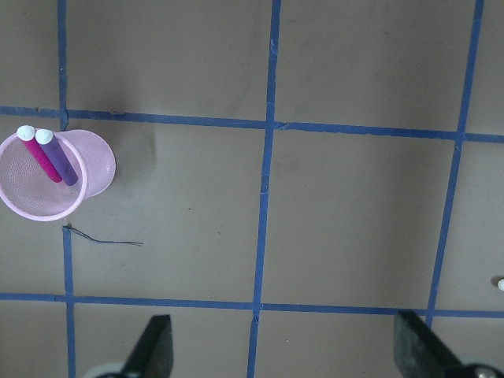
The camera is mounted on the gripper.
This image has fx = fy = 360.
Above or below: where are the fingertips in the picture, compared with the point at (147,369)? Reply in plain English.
The fingertips appear above the point at (147,369) in the picture.

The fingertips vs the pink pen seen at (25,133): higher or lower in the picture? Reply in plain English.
The fingertips are lower in the picture.

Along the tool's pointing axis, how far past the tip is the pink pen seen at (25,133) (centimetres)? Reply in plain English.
The gripper's remaining advance to be level with the pink pen seen at (25,133) is 17.3 cm.

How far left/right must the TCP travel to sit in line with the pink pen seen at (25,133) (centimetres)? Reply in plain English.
To line the gripper up with the pink pen seen at (25,133), it needs to move 21.6 cm left.

